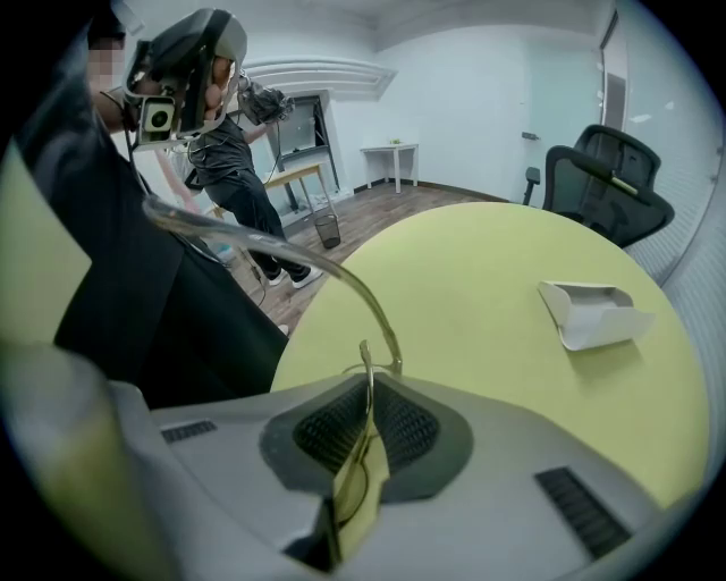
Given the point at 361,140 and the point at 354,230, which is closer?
the point at 354,230

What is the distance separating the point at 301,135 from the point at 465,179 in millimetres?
2694

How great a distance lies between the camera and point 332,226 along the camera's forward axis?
62.13 inches

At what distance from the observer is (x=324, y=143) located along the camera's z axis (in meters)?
2.266

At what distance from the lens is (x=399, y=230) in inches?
11.62

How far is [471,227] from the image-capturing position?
0.908 ft

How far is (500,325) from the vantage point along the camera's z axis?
0.478ft

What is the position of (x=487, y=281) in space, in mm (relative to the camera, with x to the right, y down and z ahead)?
(147, -8, 186)

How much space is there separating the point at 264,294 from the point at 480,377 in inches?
61.20

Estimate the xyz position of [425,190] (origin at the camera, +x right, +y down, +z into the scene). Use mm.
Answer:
(975, -1686, 2592)

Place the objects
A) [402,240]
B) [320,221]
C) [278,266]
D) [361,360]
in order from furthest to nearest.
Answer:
1. [320,221]
2. [278,266]
3. [402,240]
4. [361,360]

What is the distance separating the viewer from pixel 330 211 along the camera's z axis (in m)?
2.375

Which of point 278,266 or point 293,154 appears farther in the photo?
point 293,154

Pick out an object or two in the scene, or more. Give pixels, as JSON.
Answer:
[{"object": "black office chair", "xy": [607, 170]}, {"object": "glasses", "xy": [380, 312]}]

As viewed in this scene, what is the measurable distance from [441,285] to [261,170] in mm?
3022

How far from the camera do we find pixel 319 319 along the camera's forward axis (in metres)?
0.186

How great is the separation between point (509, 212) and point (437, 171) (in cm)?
282.3

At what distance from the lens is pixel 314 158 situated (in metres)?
2.300
